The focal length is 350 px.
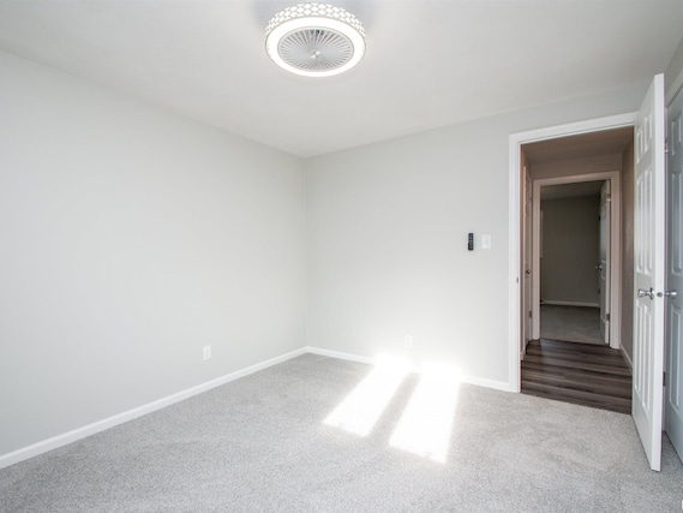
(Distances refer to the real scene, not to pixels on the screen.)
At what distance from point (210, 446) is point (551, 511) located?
184 cm

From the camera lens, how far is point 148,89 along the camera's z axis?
2.47m

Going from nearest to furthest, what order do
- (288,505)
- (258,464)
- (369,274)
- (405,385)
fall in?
1. (288,505)
2. (258,464)
3. (405,385)
4. (369,274)

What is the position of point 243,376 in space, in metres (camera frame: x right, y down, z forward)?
(-0.96, 1.16, 3.40)

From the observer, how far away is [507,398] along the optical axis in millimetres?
2848

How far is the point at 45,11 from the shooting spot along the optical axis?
167 cm

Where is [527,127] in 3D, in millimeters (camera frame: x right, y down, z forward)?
(1517, -1050, 2907)

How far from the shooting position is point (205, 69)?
7.25 feet

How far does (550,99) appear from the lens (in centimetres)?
274

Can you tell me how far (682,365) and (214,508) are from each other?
99.4 inches

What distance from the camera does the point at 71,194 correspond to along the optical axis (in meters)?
2.25

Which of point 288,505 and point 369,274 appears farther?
point 369,274

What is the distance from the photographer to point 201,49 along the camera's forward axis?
6.56 ft

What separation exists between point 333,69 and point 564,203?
782 cm

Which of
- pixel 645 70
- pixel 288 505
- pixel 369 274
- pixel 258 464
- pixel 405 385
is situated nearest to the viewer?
pixel 288 505

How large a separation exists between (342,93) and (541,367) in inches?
129

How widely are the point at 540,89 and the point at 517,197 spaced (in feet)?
2.68

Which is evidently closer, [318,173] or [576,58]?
[576,58]

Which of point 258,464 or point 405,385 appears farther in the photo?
point 405,385

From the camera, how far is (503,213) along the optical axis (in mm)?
3011

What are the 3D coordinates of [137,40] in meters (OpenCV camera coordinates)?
(-1.12, -1.18, 1.91)

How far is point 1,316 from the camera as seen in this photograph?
77.7 inches

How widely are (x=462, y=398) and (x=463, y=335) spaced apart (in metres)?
0.58
